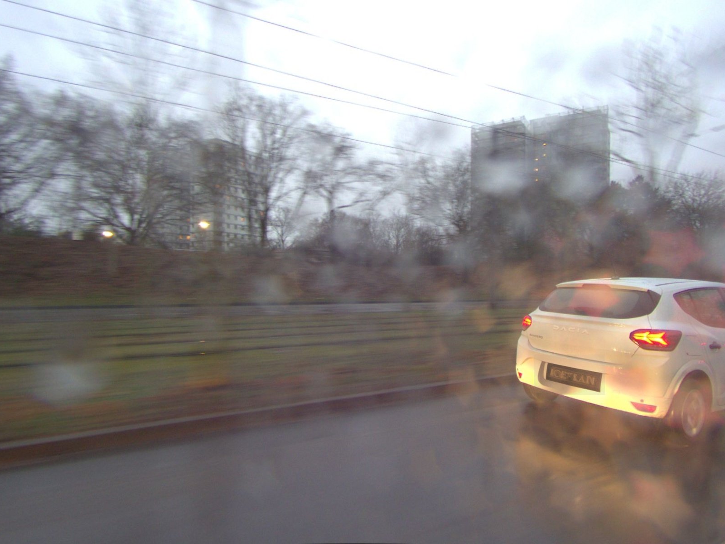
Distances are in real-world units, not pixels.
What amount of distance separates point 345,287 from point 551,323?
24596 millimetres

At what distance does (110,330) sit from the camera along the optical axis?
395 inches

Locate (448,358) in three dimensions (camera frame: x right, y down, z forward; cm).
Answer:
(137, 132, 707)

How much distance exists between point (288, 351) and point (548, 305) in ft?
15.4

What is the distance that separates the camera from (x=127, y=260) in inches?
956

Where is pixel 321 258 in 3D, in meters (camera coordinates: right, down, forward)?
(-2.90, -0.93, 31.75)

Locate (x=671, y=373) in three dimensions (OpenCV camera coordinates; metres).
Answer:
(2.72, 0.86, 3.93)

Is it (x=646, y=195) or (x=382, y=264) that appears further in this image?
(x=382, y=264)

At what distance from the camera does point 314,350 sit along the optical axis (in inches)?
308

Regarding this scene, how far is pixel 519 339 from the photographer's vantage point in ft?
14.2

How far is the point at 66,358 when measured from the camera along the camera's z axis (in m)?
6.75

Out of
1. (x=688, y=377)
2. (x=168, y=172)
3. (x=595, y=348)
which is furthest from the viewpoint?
(x=168, y=172)

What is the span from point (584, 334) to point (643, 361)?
48 cm

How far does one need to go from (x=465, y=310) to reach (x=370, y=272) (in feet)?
46.2

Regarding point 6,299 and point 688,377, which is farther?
point 6,299

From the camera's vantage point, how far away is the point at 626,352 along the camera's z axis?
374 centimetres

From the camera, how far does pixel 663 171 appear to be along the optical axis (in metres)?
10.4

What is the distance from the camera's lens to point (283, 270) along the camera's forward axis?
2810cm

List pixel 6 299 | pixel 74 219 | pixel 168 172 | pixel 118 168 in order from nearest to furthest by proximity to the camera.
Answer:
1. pixel 6 299
2. pixel 118 168
3. pixel 74 219
4. pixel 168 172

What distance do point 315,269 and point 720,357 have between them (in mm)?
25944

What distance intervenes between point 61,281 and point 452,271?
2681cm

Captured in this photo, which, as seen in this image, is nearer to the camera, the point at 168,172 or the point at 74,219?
the point at 74,219

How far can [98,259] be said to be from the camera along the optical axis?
23.7m
